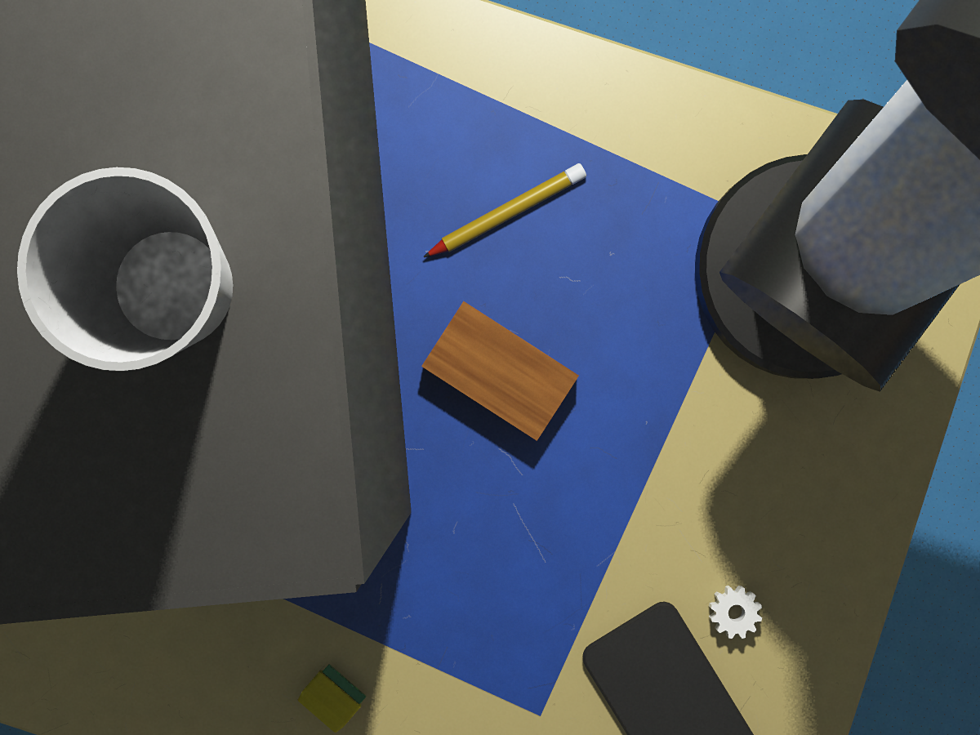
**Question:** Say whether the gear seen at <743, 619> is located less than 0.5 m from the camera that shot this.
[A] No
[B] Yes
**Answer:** [A] No

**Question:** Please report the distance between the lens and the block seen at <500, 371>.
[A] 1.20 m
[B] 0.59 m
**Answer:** [A] 1.20 m

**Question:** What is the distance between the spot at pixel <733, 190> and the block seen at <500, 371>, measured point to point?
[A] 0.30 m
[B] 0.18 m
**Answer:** [B] 0.18 m

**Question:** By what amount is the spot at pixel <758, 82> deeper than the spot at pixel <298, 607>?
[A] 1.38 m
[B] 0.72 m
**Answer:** [B] 0.72 m

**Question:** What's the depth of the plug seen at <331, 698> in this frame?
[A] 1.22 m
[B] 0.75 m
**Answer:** [A] 1.22 m

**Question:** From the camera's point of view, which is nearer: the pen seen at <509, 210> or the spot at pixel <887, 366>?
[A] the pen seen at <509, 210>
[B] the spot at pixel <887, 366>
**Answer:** [B] the spot at pixel <887, 366>

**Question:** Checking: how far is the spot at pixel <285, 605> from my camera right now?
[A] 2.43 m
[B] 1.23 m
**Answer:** [B] 1.23 m

